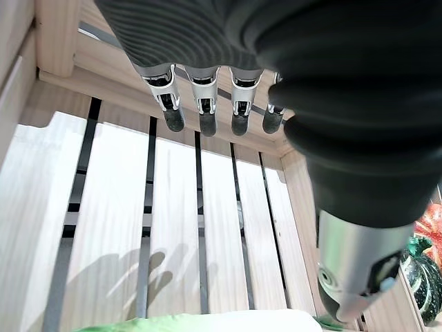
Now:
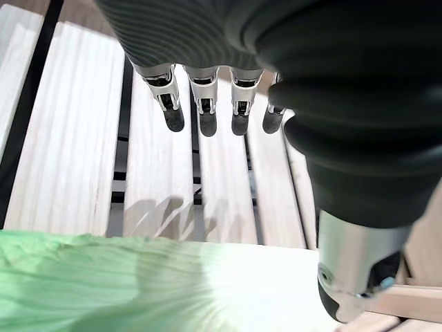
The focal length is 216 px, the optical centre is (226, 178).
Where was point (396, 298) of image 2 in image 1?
out of view
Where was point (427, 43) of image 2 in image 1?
on the gripper
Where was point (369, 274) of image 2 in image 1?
on the gripper
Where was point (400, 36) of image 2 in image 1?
on the gripper
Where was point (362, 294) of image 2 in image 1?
on the gripper
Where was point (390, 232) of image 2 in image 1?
on the gripper
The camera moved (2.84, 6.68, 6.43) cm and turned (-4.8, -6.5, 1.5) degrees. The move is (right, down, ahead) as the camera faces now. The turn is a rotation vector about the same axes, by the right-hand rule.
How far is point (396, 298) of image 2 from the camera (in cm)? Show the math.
In image 1: out of view, so can't triangulate
Depth by eye ≈ 23.5 cm
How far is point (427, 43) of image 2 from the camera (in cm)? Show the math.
In image 1: it moves with the camera, so can't triangulate
Depth by eye ≈ 4.1 cm
